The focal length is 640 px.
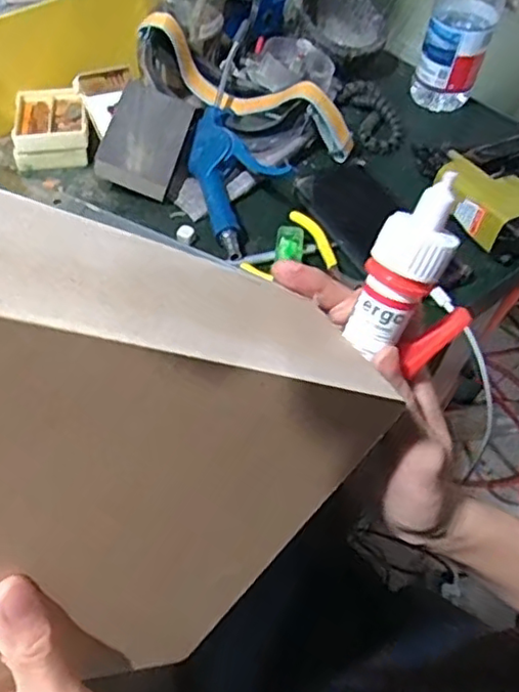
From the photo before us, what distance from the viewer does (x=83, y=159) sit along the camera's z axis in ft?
2.01

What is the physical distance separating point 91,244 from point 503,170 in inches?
19.82

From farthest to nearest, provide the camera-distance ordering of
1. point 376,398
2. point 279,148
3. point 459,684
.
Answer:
point 279,148 > point 459,684 > point 376,398

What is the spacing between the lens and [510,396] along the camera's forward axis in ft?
4.68

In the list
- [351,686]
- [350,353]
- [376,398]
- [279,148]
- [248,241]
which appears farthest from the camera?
[279,148]

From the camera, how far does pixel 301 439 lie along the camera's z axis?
25.2 centimetres

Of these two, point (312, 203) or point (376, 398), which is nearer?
point (376, 398)

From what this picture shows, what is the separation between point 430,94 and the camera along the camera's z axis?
0.71 meters

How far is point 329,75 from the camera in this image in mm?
682

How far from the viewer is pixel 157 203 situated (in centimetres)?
58.8

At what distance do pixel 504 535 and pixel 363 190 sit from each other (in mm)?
351

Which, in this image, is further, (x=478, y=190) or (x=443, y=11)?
(x=443, y=11)

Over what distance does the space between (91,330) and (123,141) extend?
448 millimetres

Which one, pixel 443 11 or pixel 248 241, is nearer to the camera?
pixel 248 241

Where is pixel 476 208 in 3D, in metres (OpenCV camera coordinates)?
(0.182, -0.117, 0.565)

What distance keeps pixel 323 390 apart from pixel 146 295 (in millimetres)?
74

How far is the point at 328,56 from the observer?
67.7 cm

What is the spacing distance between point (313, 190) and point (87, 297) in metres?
0.44

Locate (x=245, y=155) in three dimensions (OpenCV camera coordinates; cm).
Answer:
(-1.4, -17.0, 56.9)

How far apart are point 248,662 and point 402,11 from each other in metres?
1.00

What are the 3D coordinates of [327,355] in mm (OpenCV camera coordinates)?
(27, 4, 264)

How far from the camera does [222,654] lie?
1.807 feet

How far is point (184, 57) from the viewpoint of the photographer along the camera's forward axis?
0.63 metres
